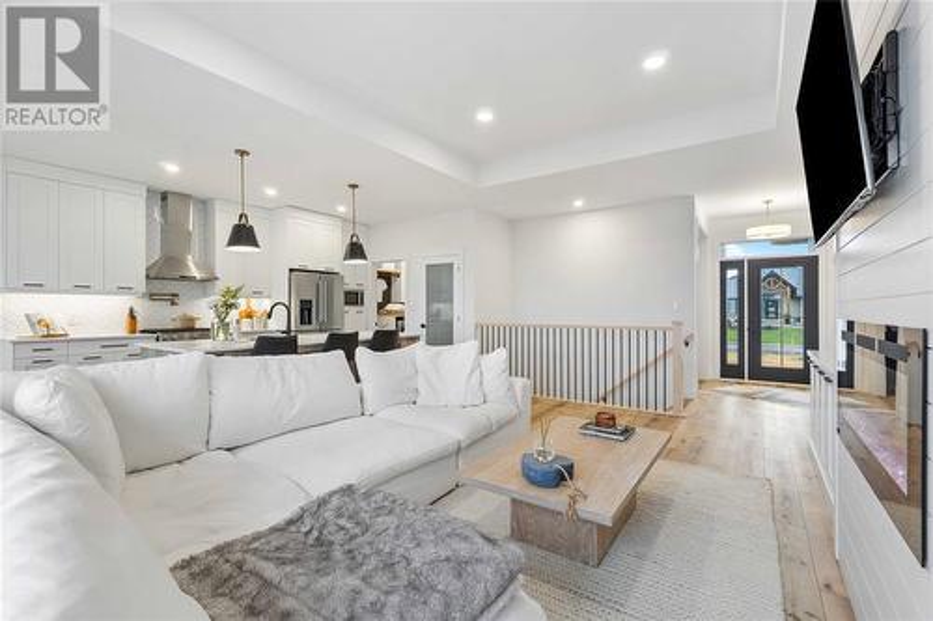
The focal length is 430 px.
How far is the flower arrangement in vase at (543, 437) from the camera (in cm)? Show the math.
Edge pixels: (541, 418), (545, 462)
Actual size ≈ 21.4 cm
Apparent size = √((545 - 541)² + (462 - 418)²) = 44 px
Depth = focal length · actual size / apparent size = 430 · 21.4 / 44 = 209.1 cm
